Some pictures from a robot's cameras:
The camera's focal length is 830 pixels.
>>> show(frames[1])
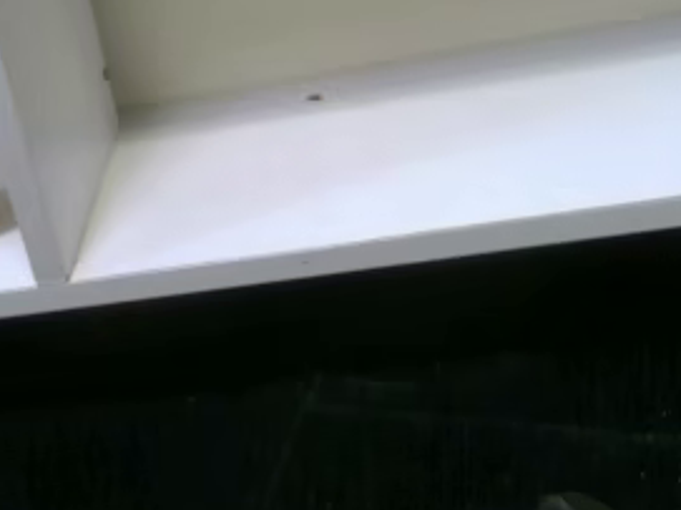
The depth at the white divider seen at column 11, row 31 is 27.3 cm.
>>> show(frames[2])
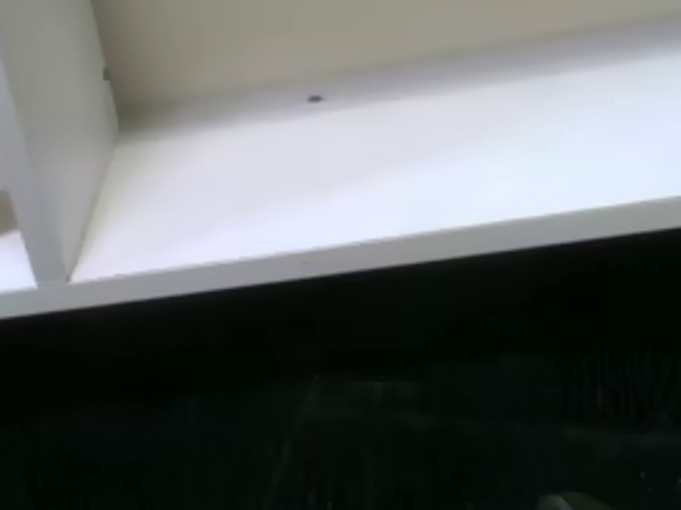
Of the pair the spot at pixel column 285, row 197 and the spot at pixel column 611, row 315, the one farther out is the spot at pixel column 611, row 315.
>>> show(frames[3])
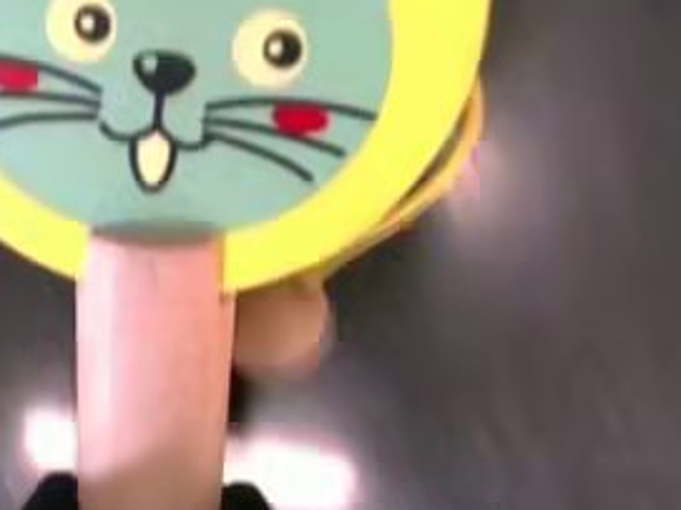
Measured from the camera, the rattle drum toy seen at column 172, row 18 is 6.5 cm away.
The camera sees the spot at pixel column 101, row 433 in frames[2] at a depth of 35.8 cm.
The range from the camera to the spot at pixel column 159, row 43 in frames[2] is 45.5 cm.
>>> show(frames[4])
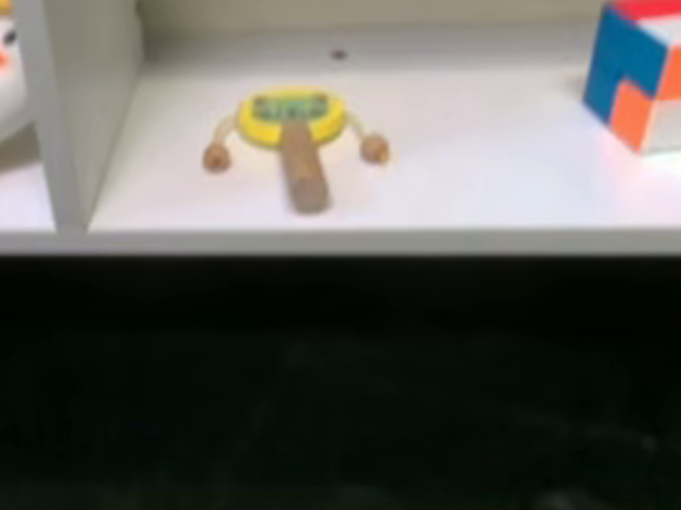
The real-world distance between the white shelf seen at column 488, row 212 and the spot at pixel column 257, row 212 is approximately 9.0 cm.
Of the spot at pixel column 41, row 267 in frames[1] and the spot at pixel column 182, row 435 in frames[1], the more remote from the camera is the spot at pixel column 182, row 435 in frames[1].
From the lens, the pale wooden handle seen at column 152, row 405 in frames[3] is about 7.7 cm away.
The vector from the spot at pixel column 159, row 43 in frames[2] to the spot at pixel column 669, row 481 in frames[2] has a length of 32.1 cm.
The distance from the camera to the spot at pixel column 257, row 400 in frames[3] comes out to 10.3 cm.
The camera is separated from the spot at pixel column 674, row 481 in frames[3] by 11.7 cm.
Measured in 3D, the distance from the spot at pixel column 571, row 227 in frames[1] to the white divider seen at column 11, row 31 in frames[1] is 21.1 cm.
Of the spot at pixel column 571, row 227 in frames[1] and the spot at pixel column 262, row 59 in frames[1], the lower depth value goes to the spot at pixel column 571, row 227 in frames[1].
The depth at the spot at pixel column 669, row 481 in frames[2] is 32.3 cm.
